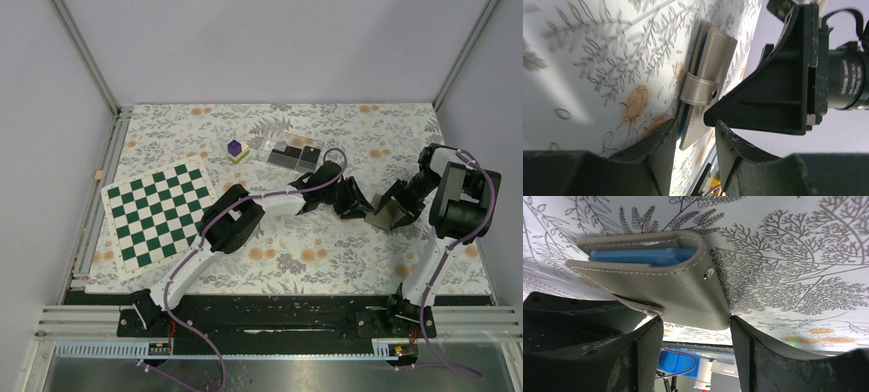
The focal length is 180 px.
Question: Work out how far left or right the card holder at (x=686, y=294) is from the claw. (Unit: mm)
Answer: Left 5 millimeters

